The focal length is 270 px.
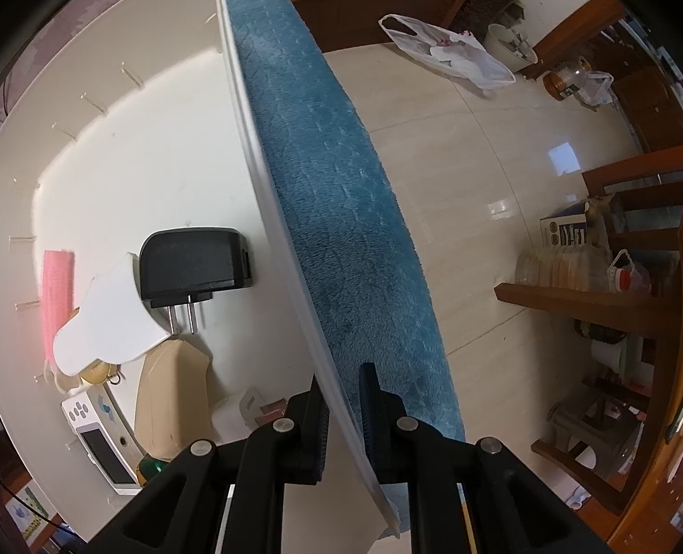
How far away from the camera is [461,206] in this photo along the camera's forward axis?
2.726 feet

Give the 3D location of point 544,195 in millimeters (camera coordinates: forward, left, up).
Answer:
(867, -840, 367)

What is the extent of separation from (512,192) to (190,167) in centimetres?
105.7

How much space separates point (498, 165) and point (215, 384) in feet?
3.572

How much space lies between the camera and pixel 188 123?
5.04 inches

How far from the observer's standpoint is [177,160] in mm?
128

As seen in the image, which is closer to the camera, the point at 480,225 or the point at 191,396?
the point at 191,396

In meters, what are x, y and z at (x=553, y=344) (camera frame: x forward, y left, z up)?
(0.881, -0.916, -0.267)

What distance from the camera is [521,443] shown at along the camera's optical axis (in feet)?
2.949

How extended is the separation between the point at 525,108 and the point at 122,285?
1455 millimetres

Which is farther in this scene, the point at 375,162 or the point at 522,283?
the point at 522,283

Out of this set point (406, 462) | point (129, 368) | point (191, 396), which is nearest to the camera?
point (406, 462)

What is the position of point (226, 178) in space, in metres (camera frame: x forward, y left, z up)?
(0.131, 0.062, 0.054)

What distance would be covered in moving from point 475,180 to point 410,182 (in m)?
0.251

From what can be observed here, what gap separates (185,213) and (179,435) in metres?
0.111

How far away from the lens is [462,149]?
831mm

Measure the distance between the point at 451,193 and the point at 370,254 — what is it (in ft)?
2.692

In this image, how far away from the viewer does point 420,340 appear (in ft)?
0.456

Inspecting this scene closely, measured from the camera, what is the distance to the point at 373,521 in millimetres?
136

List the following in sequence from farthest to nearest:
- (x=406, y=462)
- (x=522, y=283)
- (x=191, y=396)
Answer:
(x=522, y=283) > (x=191, y=396) > (x=406, y=462)

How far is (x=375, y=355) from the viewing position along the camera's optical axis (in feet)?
0.451

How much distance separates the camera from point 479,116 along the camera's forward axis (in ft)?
2.745

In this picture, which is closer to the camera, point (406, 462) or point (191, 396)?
point (406, 462)
